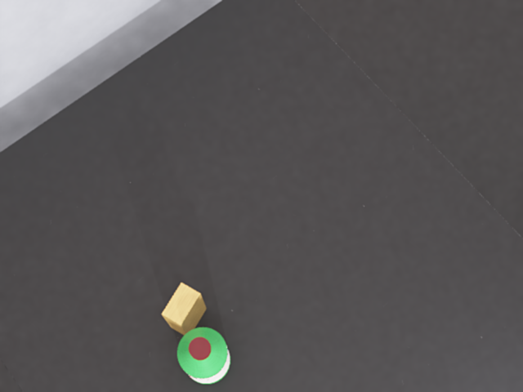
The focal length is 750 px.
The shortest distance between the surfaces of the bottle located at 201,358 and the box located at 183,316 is 1.0 cm.
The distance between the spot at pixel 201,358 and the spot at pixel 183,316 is 7.0 cm.
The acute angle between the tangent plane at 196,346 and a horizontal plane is 0°.
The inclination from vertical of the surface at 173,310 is 90°.
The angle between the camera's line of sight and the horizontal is 71°.
